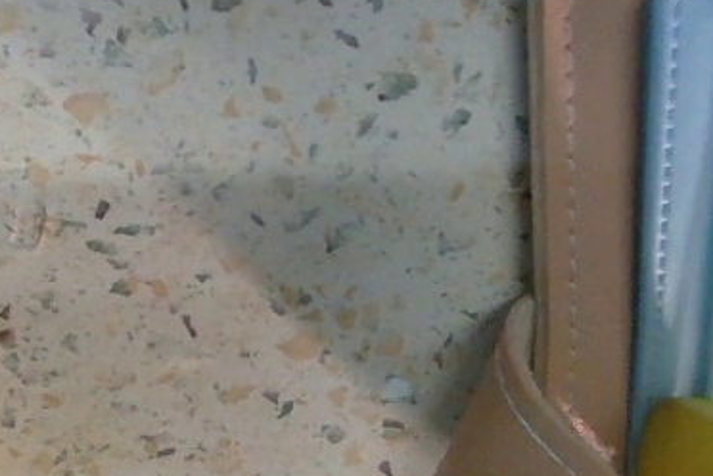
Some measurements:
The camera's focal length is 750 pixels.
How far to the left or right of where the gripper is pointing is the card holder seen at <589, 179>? Around 3.5 centimeters right.
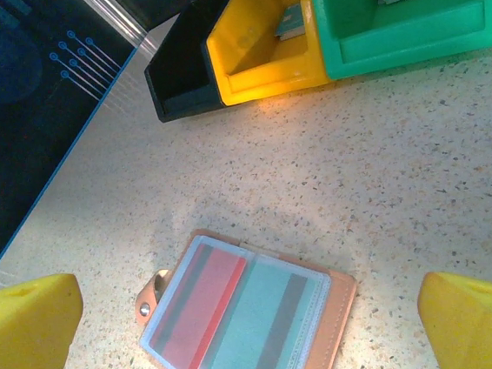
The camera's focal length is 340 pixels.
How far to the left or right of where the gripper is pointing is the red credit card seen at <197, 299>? Around 3.6 centimeters left.
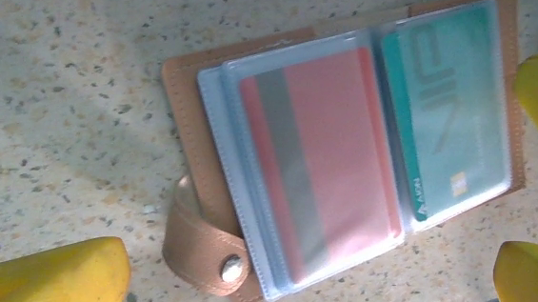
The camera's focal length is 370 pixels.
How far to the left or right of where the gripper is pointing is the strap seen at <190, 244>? Around 4.0 centimeters left.
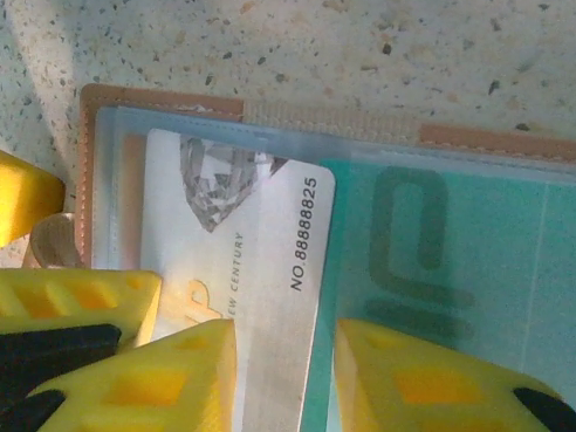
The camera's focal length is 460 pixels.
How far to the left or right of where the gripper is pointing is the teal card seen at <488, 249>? Around 3.6 centimeters right.
